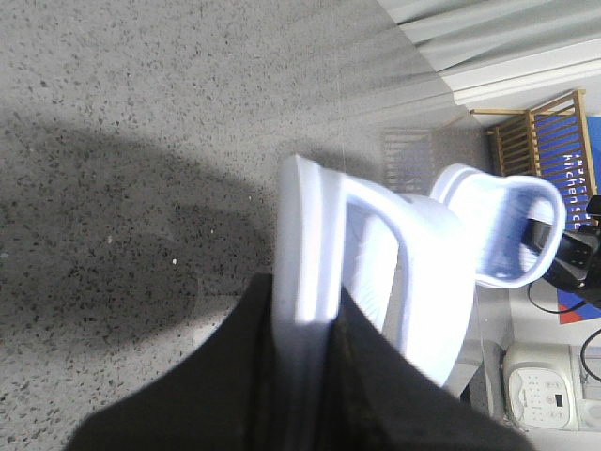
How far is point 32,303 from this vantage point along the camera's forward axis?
200 mm

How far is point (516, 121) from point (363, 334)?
1744 millimetres

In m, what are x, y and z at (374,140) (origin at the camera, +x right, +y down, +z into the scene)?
(0.099, -0.087, 0.625)

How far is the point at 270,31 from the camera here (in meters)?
0.415

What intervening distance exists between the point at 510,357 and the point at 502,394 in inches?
4.20

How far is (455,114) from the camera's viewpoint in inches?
48.10

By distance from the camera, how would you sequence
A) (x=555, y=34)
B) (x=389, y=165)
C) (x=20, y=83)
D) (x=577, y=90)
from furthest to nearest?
(x=577, y=90) > (x=555, y=34) > (x=389, y=165) > (x=20, y=83)

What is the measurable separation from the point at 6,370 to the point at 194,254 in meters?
0.122

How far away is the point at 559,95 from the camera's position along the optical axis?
4.745ft

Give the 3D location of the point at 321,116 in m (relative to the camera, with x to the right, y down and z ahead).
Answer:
(0.022, -0.094, 0.488)

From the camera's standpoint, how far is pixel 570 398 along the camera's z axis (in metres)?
1.202

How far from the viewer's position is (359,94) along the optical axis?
0.598 metres

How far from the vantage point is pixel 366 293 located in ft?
0.589

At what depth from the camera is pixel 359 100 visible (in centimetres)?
59.5

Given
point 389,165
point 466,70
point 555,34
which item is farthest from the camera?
point 466,70

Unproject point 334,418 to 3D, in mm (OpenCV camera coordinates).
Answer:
(5, 35, 76)

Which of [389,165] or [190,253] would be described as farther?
[389,165]

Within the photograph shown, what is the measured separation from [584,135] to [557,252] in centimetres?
123.0

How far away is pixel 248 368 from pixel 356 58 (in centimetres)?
58.3

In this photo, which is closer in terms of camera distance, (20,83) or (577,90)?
(20,83)

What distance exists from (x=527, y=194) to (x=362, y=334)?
15.83 inches

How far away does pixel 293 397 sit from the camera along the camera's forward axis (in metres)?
0.096

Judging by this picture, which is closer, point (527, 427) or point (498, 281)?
point (498, 281)
